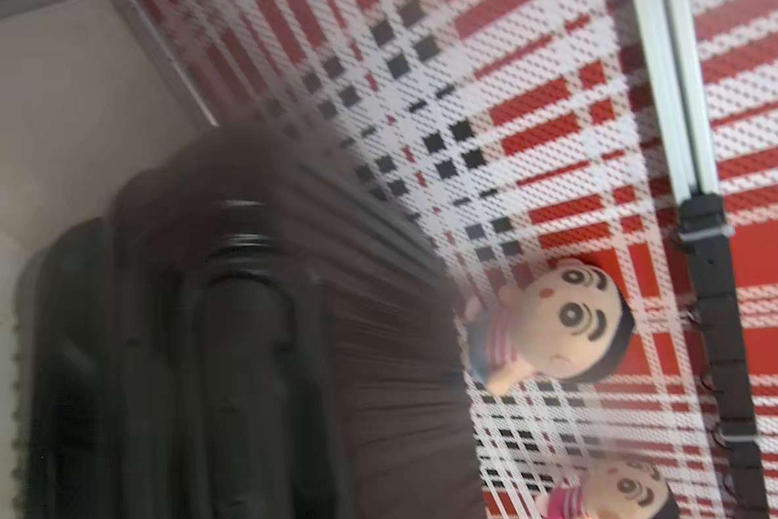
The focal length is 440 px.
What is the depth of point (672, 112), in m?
0.335
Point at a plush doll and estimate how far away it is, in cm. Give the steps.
Location: (560, 327)
Opposite edges: (529, 286), (565, 380)
Span in the image = √((565 − 529)² + (380 − 286)²) = 101 px
Physical span ≈ 9.4 cm
Depth = focal length × physical span / span in the image = 440 × 9.4 / 101 = 41.0 cm
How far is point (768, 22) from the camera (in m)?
0.287
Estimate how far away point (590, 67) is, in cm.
35.6
